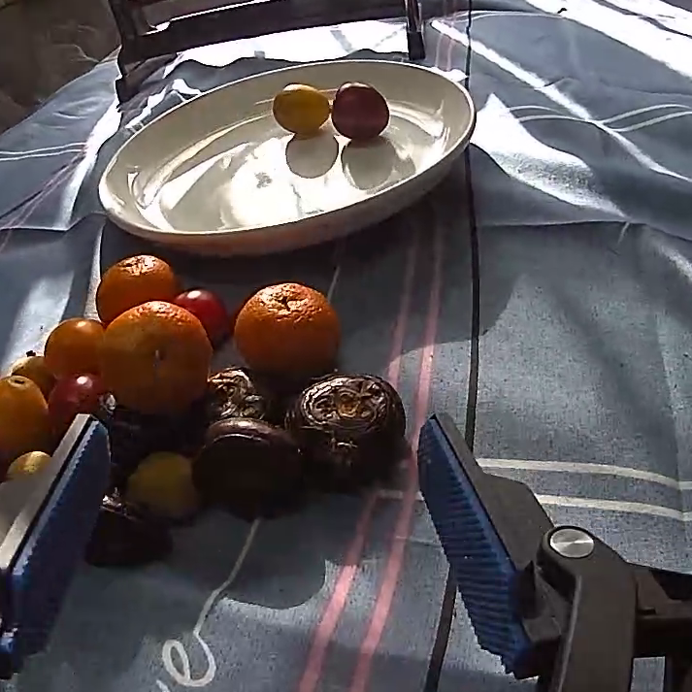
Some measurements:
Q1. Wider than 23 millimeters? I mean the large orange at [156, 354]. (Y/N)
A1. Y

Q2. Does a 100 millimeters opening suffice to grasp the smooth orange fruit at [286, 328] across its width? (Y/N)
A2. Y

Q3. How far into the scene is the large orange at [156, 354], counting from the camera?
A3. 214 millimeters

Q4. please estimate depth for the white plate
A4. 423 millimeters

